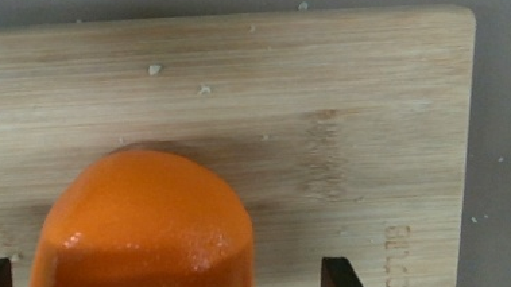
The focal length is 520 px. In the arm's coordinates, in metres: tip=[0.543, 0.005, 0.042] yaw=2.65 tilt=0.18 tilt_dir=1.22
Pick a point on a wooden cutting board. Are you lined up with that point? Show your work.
Wooden cutting board: at (329, 113)
Where the gripper would land: (168, 269)
Gap right in the image ~ 0.058 m
Gap up in the image ~ 0.037 m
Image right, in the arm's axes = (cos(yaw), sin(yaw)) = (cos(2.65), sin(2.65)) = (-0.882, 0.472)
Image up, in the arm's axes = (-sin(yaw), cos(yaw)) = (-0.472, -0.882)
Move = gap right * image right + gap up * image up = 0.058 * (-0.882, 0.472) + 0.037 * (-0.472, -0.882) = (-0.069, -0.005) m
Target = tip + move = (0.543, 0.005) + (-0.069, -0.005) = (0.474, 0.000) m
Length of the move = sqrt((-0.069)**2 + (-0.005)**2) = 0.069 m
Lined up (within 0.02 m)? 0.069 >= 0.02, so no
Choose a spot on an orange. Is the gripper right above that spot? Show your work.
Orange: at (140, 284)
Where the gripper would land: (168, 269)
Gap right in the image ~ -0.006 m
Gap up in the image ~ 0.011 m, ignoring height (the point only appears below the landing spot because of the viewpoint)
Image right, in the arm's axes = (cos(yaw), sin(yaw)) = (cos(2.65), sin(2.65)) = (-0.882, 0.472)
Image up, in the arm's axes = (-sin(yaw), cos(yaw)) = (-0.472, -0.882)
Move = gap right * image right + gap up * image up = -0.006 * (-0.882, 0.472) + 0.011 * (-0.472, -0.882) = (0.000, -0.013) m
Target = tip + move = (0.543, 0.005) + (0.000, -0.013) = (0.543, -0.008) m
Length of the move = sqrt(0.000**2 + (-0.013)**2) = 0.013 m
Lined up (within 0.02 m)? 0.013 < 0.02, so yes
